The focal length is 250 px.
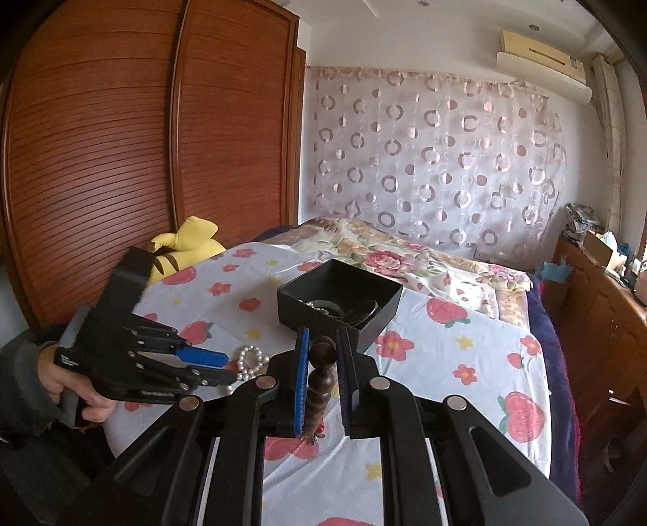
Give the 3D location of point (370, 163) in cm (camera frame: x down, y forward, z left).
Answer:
(-93.6, 195.4, -40.5)

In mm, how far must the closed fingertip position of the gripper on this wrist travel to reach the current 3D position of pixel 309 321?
169

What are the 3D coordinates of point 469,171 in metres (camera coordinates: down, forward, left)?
(-0.791, 1.576, -1.139)

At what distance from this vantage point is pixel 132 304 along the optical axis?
0.420ft

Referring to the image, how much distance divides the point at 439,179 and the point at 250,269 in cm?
180.6

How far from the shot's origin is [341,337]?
0.352 ft

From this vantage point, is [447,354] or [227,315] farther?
[227,315]

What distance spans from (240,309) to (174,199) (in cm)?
69.5

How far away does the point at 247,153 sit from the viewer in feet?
3.461

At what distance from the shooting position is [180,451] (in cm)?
4.4

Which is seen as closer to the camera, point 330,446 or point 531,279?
point 330,446

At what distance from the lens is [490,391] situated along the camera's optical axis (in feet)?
0.750

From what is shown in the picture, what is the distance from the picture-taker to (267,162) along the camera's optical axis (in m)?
1.196

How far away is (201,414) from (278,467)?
0.527 ft

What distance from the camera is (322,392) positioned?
0.112m

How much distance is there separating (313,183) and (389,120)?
3.064 ft

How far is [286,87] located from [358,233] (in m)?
0.939

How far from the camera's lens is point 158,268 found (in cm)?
61.8

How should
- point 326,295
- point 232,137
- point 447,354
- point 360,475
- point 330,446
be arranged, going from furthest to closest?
1. point 232,137
2. point 326,295
3. point 447,354
4. point 330,446
5. point 360,475

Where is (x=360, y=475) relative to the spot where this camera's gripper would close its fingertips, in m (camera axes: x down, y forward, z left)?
(0.137, 0.031, -0.031)

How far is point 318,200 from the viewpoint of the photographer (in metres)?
2.333

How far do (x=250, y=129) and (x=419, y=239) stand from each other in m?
1.590

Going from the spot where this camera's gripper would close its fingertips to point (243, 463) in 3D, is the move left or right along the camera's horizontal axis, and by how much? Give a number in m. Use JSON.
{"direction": "left", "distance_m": 0.020}

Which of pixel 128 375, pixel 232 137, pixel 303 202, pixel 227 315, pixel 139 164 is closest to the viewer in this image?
pixel 128 375

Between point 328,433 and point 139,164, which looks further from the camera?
point 139,164

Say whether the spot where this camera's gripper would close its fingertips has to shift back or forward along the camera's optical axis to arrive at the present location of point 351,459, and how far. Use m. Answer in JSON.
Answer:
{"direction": "forward", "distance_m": 0.045}

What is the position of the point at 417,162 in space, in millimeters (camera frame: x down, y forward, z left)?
(-890, 1754, -763)
